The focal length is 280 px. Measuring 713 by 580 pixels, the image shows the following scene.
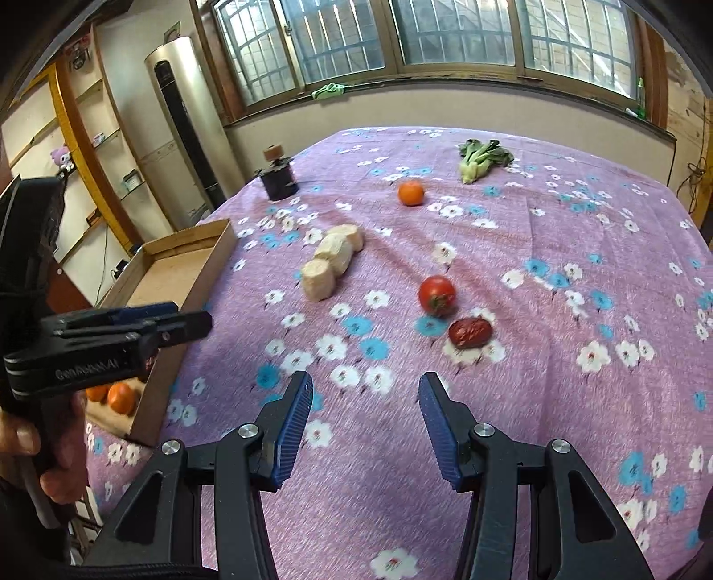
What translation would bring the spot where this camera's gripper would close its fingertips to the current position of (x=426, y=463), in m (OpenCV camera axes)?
(0.035, 0.055, 0.010)

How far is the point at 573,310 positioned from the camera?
0.539ft

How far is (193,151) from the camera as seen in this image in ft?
4.564

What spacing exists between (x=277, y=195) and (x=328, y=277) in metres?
0.273

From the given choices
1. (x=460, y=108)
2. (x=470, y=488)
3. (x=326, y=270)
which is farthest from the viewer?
(x=460, y=108)

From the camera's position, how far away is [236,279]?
0.979 ft

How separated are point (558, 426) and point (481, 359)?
0.073 metres

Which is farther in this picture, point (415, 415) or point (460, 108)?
point (460, 108)

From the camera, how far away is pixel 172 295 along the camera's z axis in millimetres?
300

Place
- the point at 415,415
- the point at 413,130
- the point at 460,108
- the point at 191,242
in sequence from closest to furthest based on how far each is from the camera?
the point at 415,415 < the point at 191,242 < the point at 413,130 < the point at 460,108

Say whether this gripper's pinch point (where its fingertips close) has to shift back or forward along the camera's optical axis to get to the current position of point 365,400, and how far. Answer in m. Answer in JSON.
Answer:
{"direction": "forward", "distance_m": 0.045}

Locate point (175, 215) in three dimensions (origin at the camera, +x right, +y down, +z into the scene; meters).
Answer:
(-1.482, -0.721, 1.697)

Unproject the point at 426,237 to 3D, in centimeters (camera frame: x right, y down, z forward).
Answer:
(6.2, -6.9, 26.2)

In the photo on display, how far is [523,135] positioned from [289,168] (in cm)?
108.3

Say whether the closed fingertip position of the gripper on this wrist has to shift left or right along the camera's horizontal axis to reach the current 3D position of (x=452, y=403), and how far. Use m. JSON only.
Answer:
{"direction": "right", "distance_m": 0.031}

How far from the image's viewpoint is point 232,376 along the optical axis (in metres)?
0.208

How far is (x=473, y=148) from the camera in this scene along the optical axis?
15.05 inches

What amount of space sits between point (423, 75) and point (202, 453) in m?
1.454

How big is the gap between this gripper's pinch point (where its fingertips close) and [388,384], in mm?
54

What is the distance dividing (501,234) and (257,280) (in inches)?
10.40

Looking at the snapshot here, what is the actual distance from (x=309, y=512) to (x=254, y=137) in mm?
2152

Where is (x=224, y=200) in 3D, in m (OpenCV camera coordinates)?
(-1.026, -0.789, 1.729)

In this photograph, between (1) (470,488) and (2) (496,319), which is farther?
(2) (496,319)

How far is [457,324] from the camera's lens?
0.599 ft

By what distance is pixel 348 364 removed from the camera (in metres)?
0.196

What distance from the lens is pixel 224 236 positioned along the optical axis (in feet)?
1.035

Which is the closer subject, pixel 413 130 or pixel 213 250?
pixel 213 250
